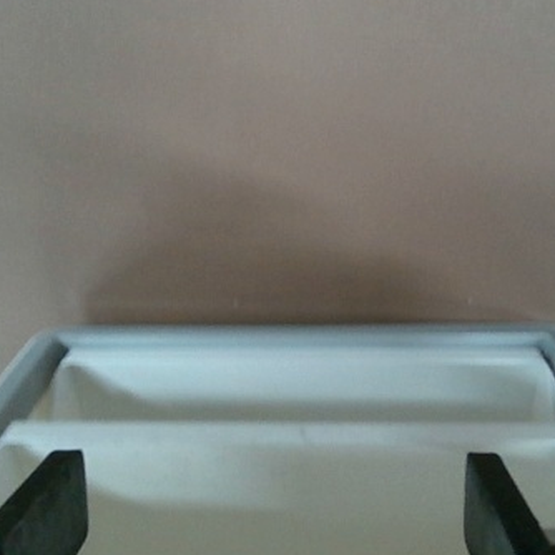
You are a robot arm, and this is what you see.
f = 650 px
Question: How far to go forward till I'm level with the shallow white tray-like drawer at (x=296, y=461)?
(A) 6.5in
(B) 2.6in
(C) 4.2in
Answer: C

